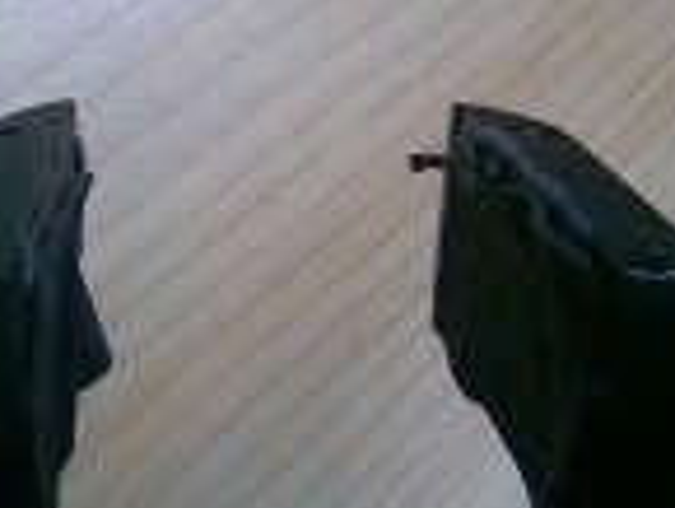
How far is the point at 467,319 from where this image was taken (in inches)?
4.19

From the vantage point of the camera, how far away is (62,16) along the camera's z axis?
0.482ft

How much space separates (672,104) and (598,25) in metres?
0.021

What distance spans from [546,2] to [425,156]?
45 mm

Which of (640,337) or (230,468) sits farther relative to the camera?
(230,468)

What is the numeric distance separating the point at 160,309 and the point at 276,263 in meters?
0.020

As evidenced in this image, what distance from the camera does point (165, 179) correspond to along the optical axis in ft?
0.491

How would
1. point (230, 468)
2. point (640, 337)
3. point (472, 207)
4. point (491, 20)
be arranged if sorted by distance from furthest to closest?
point (491, 20)
point (230, 468)
point (472, 207)
point (640, 337)

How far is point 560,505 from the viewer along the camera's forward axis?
0.086m

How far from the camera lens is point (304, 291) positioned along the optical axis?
0.157m

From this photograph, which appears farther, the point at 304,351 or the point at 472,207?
the point at 304,351

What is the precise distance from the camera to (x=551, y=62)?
0.622ft

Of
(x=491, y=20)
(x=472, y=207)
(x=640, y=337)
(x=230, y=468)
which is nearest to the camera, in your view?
(x=640, y=337)

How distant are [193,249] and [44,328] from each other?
0.226 ft

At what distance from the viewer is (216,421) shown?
0.480ft

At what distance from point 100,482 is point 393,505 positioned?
45 mm

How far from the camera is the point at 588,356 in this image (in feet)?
0.265

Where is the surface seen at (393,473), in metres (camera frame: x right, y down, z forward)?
(0.008, 0.033, 0.158)

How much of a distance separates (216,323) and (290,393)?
1.5cm

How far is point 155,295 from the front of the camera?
146 mm

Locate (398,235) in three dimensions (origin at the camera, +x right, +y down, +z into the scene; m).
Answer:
(0.009, -0.003, 0.167)

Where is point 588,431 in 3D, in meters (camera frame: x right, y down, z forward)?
(0.019, 0.013, 0.083)

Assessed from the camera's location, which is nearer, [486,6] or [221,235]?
[221,235]
